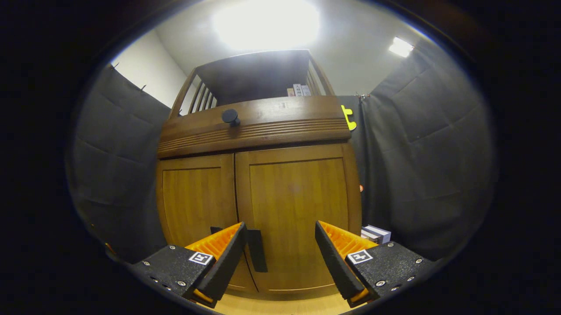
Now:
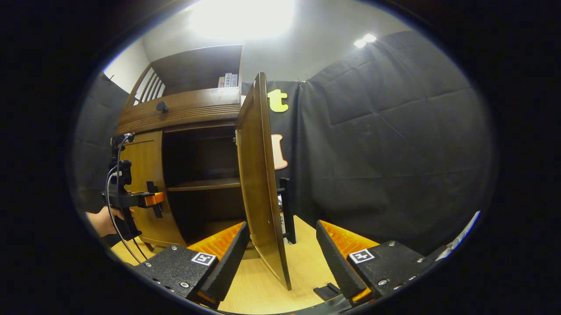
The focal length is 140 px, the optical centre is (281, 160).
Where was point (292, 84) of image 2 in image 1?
[353, 99]
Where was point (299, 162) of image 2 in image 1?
[373, 185]
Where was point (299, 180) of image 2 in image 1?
[373, 204]
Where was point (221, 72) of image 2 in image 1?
[288, 83]
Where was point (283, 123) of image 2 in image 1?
[354, 142]
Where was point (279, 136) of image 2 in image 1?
hidden
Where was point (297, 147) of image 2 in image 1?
[370, 168]
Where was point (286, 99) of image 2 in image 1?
[352, 116]
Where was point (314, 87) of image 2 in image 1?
[380, 101]
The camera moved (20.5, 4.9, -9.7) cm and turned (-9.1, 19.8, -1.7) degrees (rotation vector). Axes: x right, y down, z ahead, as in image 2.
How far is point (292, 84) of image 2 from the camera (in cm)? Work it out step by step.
In image 1: (353, 99)
Lens distortion: too large to triangulate
Depth ~ 126.1 cm
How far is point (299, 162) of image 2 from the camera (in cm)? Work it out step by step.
In image 1: (373, 185)
Lens distortion: too large to triangulate
Depth ~ 119.5 cm
